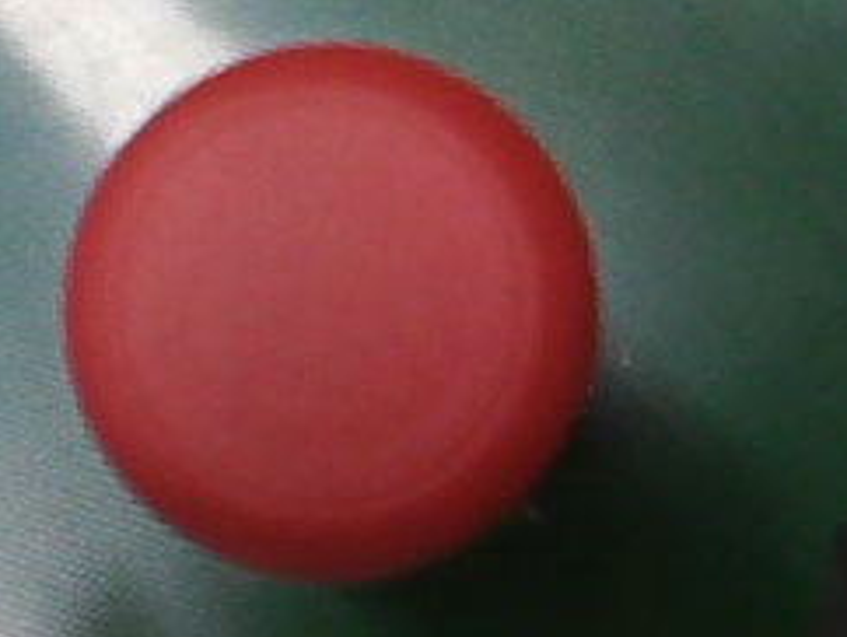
> How wide must the gripper open to fit around the red cap at (337, 313) in mm?
about 38 mm
